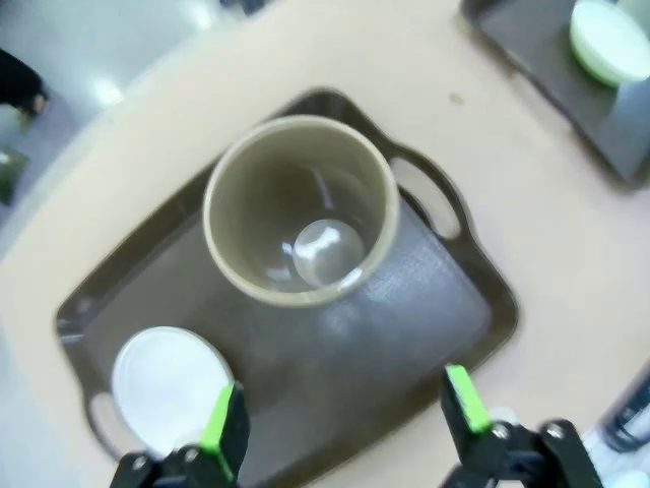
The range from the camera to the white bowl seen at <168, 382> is 12 inches.
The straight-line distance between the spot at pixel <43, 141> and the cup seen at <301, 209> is 64 inches.
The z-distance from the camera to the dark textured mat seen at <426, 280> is 13 inches.
